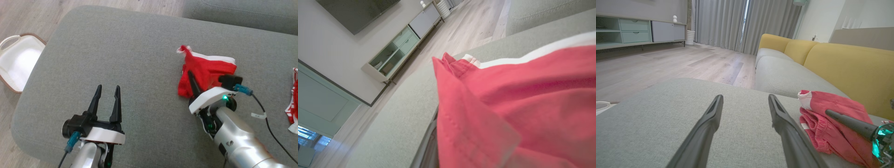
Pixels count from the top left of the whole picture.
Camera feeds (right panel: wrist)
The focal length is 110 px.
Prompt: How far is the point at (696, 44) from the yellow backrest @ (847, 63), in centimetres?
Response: Roughly 332.6cm.

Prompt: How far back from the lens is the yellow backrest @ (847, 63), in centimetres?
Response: Roughly 83.8cm.

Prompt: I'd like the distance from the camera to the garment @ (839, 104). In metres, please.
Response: Roughly 0.227m.

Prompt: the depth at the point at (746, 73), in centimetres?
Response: Roughly 179.0cm.

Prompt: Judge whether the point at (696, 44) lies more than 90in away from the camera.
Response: Yes.

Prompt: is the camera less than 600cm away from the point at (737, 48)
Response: Yes.

